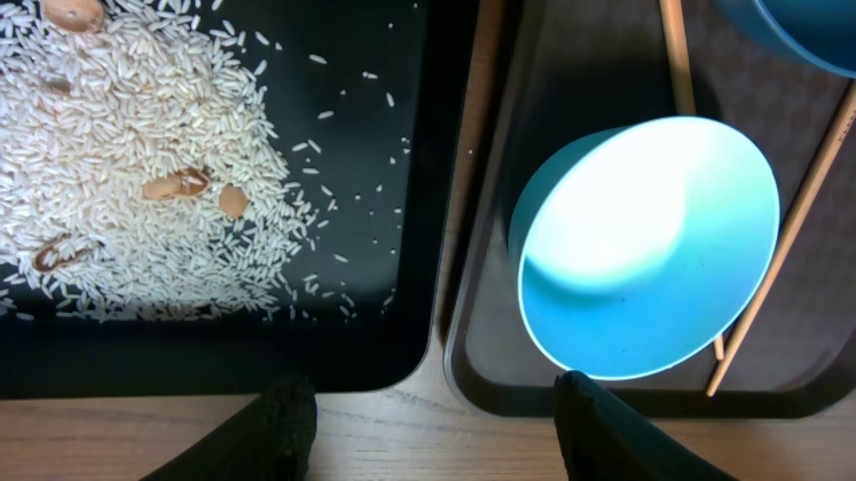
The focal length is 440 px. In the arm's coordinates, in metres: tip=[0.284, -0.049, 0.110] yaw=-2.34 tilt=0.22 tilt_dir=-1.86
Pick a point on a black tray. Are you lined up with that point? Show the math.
Black tray: at (586, 84)
Going straight down, the gripper lands at: (379, 226)
Gap right in the image ≈ 0.096 m
Gap up in the image ≈ 0.064 m
Image right, in the arm's axes = (cos(yaw), sin(yaw)) = (cos(-2.34), sin(-2.34)) = (-0.696, -0.718)
Image up, in the arm's axes = (-sin(yaw), cos(yaw)) = (0.718, -0.696)
Move = gap right × image right + gap up × image up = 0.096 × (-0.696, -0.718) + 0.064 × (0.718, -0.696) = (-0.021, -0.113) m
Goal = tip + move = (0.284, -0.049) + (-0.021, -0.113) = (0.263, -0.162) m
Distance to move = √((-0.021)² + (-0.113)²) = 0.115 m
Lined up (within 0.02 m)? 0.115 ≥ 0.02, so no
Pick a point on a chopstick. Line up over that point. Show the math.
Chopstick: at (812, 181)
Going straight down, the gripper lands at: (379, 226)
Gap right in the image ≈ 0.236 m
Gap up in the image ≈ 0.016 m
Image right, in the arm's axes = (cos(yaw), sin(yaw)) = (cos(-2.34), sin(-2.34)) = (-0.696, -0.718)
Image up, in the arm's axes = (-sin(yaw), cos(yaw)) = (0.718, -0.696)
Move = gap right × image right + gap up × image up = 0.236 × (-0.696, -0.718) + 0.016 × (0.718, -0.696) = (-0.153, -0.181) m
Goal = tip + move = (0.284, -0.049) + (-0.153, -0.181) = (0.131, -0.230) m
Distance to move = √((-0.153)² + (-0.181)²) = 0.237 m
Lined up before moving (within 0.02 m)? 0.237 ≥ 0.02, so no
